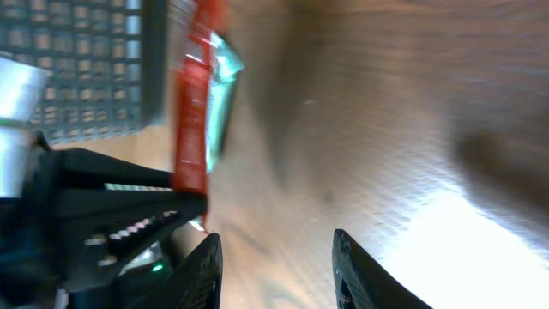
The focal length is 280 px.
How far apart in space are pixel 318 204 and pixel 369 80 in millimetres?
80

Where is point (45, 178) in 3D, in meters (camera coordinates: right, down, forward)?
(-0.116, 0.013, 0.141)

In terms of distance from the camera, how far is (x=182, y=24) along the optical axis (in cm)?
39.0

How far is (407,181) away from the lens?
0.124 metres

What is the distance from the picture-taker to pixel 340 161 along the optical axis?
157 mm

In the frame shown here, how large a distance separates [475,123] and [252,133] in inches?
6.60

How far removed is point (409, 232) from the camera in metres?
0.125

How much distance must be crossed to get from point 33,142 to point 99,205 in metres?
0.066

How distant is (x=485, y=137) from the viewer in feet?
0.322

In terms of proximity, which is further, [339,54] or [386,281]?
[339,54]

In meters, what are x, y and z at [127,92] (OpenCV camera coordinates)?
(-0.240, -0.101, 0.459)

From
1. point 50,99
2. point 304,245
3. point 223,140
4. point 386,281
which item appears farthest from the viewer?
point 50,99

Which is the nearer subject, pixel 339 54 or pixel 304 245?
pixel 339 54

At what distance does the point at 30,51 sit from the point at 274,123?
1.236ft

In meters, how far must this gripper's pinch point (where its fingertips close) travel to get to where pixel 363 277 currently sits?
0.037

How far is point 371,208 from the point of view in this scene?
14.1 centimetres

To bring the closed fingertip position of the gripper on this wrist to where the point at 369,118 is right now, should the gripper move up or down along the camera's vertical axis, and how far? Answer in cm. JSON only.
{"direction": "up", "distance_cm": 5.2}

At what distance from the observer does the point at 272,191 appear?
0.220 metres

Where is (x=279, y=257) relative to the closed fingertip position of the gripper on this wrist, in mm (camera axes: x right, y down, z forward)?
(6, 46, 122)

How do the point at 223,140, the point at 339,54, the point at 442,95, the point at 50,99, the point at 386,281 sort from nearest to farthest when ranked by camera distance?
the point at 386,281
the point at 442,95
the point at 339,54
the point at 223,140
the point at 50,99

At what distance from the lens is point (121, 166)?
16.5 cm

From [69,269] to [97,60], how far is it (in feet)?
1.216

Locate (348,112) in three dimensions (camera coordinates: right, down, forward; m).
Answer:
(0.041, -0.022, 0.150)

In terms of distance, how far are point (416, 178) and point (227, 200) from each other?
0.211m

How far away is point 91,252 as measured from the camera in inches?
5.75

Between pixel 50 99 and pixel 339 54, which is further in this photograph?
pixel 50 99

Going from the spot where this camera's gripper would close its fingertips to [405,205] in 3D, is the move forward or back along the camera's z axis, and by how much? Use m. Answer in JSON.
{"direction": "forward", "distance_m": 0.031}
